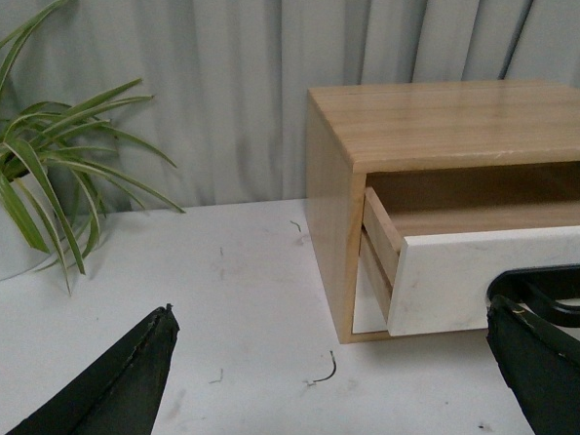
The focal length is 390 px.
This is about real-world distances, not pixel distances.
Prompt: Tell me how far it is between point (327, 28) and point (132, 298). A rough figure will do.
Response: ~0.43m

Prompt: Could you estimate how far point (114, 79) is from the camera? A rough figure will do.
Response: ~0.53m

Prompt: What's the depth to point (132, 298)? A rough figure will do.
Response: ~0.47m

